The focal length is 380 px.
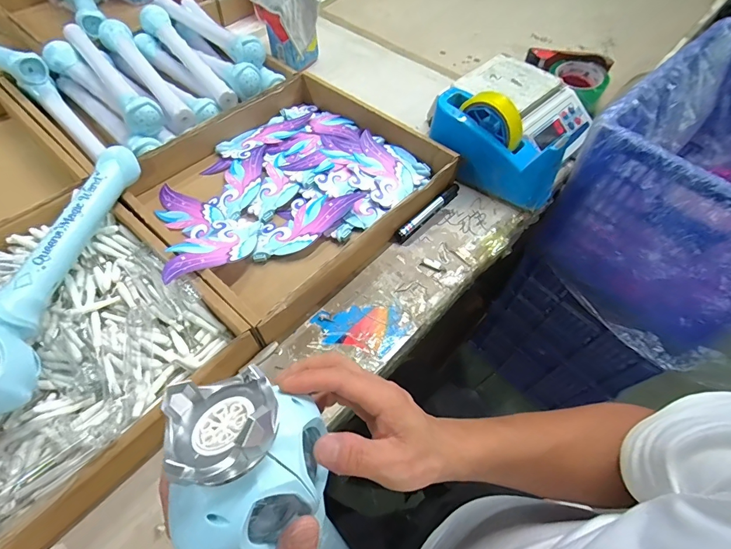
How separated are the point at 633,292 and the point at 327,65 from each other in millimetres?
695

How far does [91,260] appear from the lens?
490mm

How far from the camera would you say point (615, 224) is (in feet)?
1.968

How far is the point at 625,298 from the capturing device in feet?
1.898

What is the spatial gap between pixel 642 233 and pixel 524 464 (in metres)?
0.429

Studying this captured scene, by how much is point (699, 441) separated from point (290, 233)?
0.456 m

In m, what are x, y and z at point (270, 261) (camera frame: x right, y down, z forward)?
(-0.129, -0.018, 0.513)

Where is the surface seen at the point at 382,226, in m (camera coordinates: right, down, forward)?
(0.023, -0.063, 0.500)

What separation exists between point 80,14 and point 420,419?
897 millimetres

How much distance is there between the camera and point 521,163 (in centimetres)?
52.9

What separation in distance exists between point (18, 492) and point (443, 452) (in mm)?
379

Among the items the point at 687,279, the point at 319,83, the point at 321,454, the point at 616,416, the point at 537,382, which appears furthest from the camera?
the point at 537,382

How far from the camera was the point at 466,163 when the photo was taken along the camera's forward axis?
22.81 inches

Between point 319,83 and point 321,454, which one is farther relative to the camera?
point 319,83

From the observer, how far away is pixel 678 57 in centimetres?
61.2

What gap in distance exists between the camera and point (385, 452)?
0.248m

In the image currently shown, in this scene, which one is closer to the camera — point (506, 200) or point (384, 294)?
point (384, 294)

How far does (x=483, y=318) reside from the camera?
1.058 m

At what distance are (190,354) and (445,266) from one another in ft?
1.077

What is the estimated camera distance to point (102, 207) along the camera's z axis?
472 millimetres

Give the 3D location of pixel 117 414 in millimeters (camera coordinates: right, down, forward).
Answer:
(-237, 134, 363)

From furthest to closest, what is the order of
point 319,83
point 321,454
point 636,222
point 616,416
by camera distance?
1. point 319,83
2. point 636,222
3. point 616,416
4. point 321,454

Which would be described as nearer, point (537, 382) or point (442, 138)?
point (442, 138)
